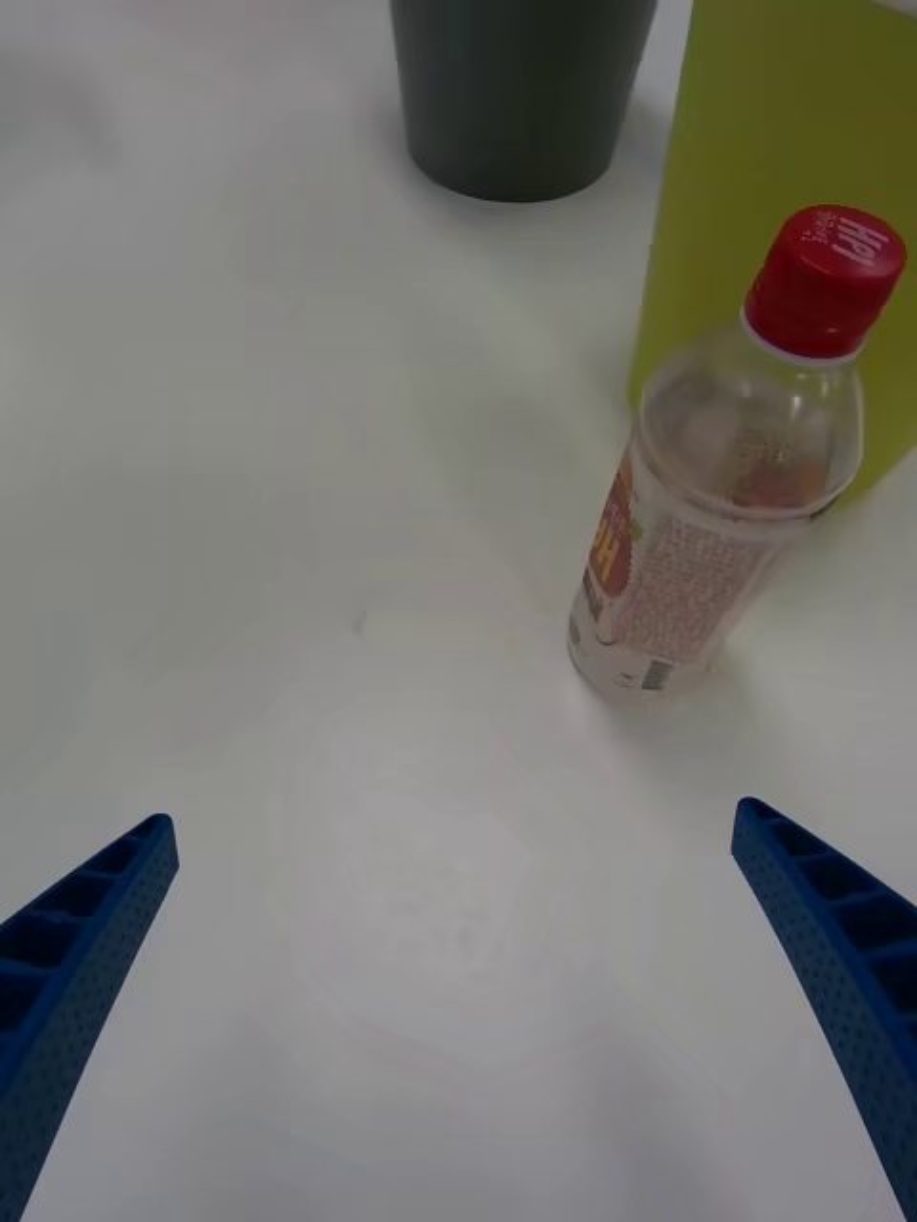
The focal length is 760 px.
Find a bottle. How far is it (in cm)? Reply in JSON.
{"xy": [740, 447], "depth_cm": 20.3}
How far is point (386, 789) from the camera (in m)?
0.30
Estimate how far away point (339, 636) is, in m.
0.34
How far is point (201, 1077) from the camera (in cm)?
24.5
